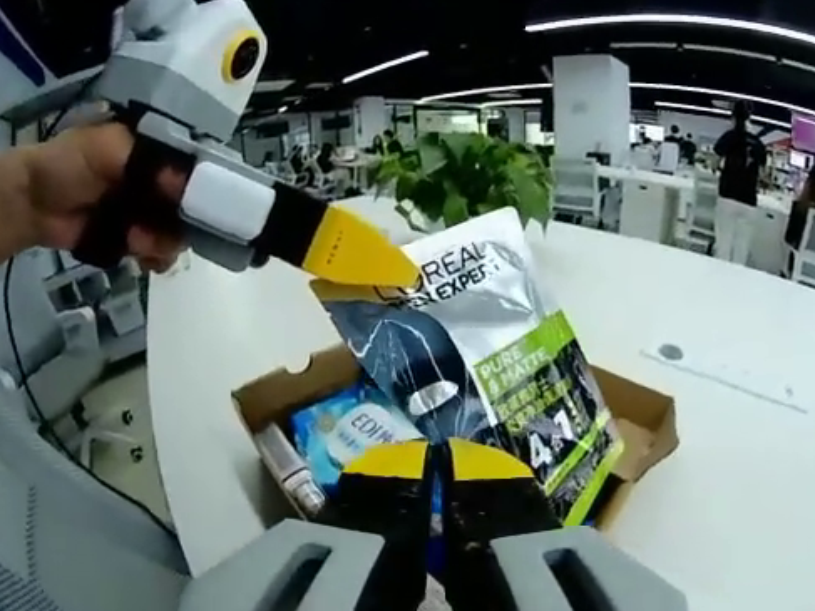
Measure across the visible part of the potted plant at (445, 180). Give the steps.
Real span ~ 34.9 cm
Endpoints: (375, 185), (549, 175)
Span in the image = sqrt((549 - 375)**2 + (185 - 175)**2) = 174 px
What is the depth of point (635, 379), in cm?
38.3
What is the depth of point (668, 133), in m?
4.997
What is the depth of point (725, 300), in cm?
54.0
